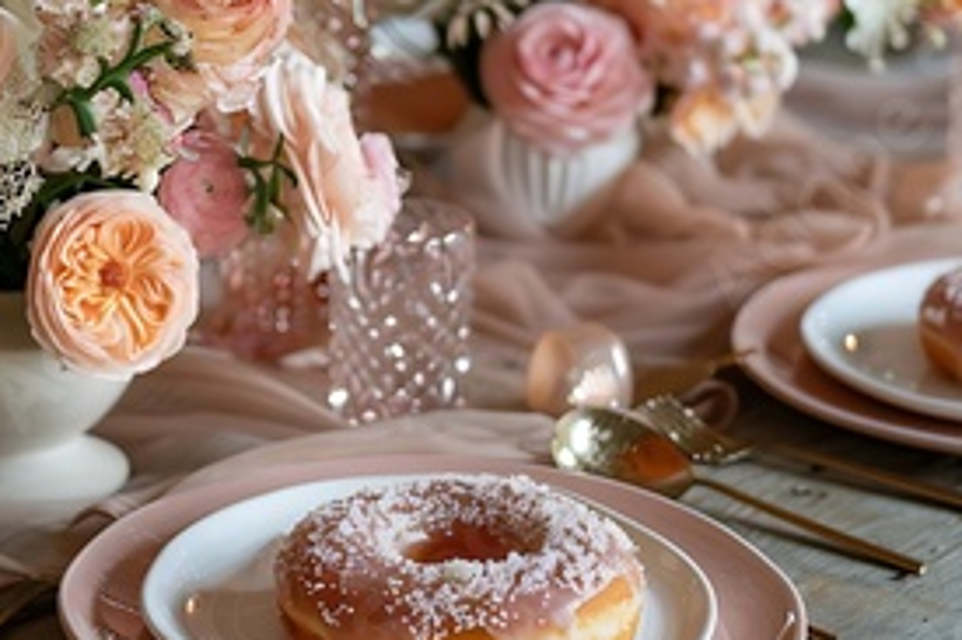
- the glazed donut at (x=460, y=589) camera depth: 117.6 cm.
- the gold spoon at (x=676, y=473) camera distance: 138.0 cm.
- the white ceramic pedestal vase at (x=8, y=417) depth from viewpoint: 134.8 cm.
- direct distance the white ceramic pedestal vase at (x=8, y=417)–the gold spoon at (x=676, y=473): 25.7 cm.
